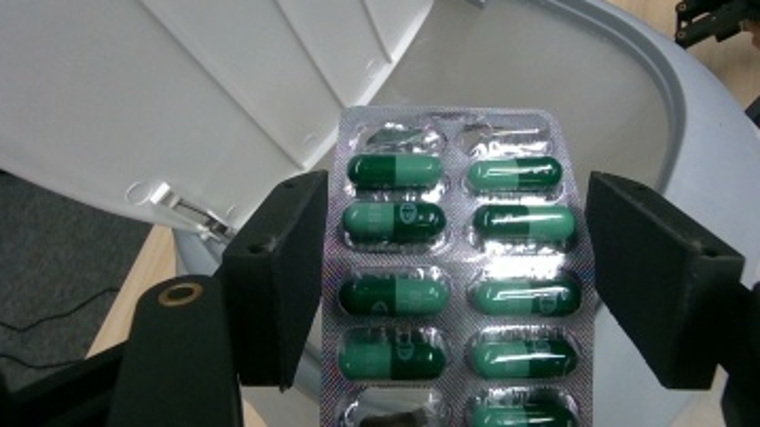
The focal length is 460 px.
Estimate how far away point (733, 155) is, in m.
0.159
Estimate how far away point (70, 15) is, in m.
0.106
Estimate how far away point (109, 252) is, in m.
1.216
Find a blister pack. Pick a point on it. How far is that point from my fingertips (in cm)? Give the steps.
Where the fingertips would meet: at (458, 199), depth ≈ 11.2 cm
Blister pack: at (462, 299), depth ≈ 8.0 cm
Ahead = object depth - fingertip depth = 8.0 - 11.2 = -3.2 cm
Right of the fingertips ≈ -0.2 cm
Down from the fingertips ≈ 1.5 cm
Distance = √(ahead² + right² + down²) = √((-3.2)² + (-0.2)² + 1.5²) = 3.5 cm
